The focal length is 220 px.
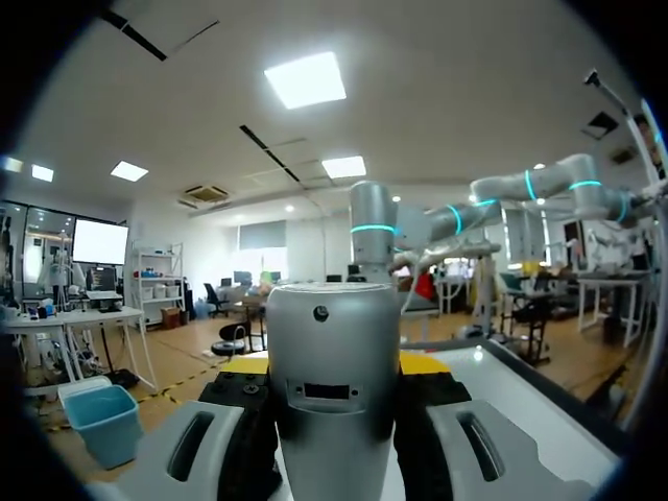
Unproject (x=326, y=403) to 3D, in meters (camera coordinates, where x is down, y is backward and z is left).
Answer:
(0.050, -0.065, 0.005)

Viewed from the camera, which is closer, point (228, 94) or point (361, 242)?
point (361, 242)

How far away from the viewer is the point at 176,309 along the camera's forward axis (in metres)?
3.372

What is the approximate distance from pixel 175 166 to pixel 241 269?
10.303 ft

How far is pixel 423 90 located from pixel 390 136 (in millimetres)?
883

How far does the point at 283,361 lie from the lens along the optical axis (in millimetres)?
70

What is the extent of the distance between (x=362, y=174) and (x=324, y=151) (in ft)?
3.121

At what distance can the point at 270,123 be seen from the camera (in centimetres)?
201.5

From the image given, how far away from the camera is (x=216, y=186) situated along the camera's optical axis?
336.9 centimetres

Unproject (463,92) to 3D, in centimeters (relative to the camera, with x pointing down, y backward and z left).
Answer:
(-161.2, -143.1, -121.1)

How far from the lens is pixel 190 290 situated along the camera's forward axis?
415.2 cm

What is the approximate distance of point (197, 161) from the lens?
2415 millimetres

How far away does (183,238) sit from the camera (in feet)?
13.641

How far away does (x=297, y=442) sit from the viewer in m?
0.063

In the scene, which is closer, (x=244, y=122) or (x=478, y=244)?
(x=478, y=244)

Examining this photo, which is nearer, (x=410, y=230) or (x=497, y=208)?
(x=410, y=230)

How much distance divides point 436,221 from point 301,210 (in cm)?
448.7

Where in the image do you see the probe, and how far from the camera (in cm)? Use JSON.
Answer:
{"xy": [334, 407], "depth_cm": 6.4}
